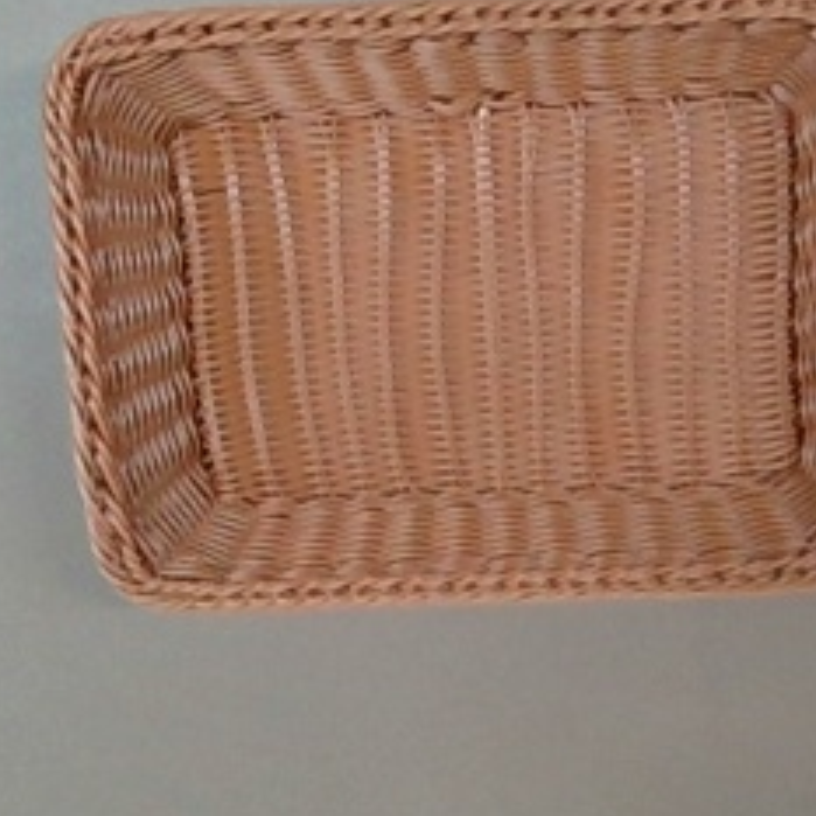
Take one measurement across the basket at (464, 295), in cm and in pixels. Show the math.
Physical span ≈ 24.3 cm
Edge pixels: (469, 2), (494, 597)
Span in the image = sqrt((494 - 469)^2 + (597 - 2)^2) = 596 px
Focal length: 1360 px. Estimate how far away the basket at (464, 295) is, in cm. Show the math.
Depth = focal length * physical span / span in the image = 1360 * 24.3 / 596 = 55.4 cm
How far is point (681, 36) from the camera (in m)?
0.553
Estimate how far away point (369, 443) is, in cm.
62.1
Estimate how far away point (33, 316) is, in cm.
61.9
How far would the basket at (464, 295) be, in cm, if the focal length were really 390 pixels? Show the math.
Depth = focal length * physical span / span in the image = 390 * 24.3 / 596 = 15.9 cm
